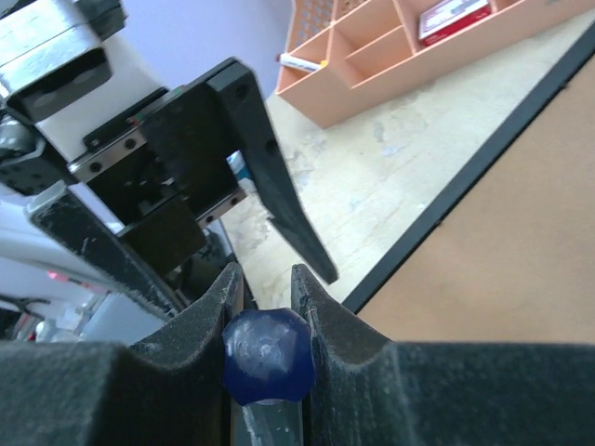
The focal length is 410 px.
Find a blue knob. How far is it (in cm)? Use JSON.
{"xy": [269, 366], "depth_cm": 8.6}
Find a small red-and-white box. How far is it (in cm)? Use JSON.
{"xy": [436, 27], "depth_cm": 41.0}
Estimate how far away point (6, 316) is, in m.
1.59
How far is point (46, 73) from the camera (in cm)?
14.6
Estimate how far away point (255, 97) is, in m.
0.20
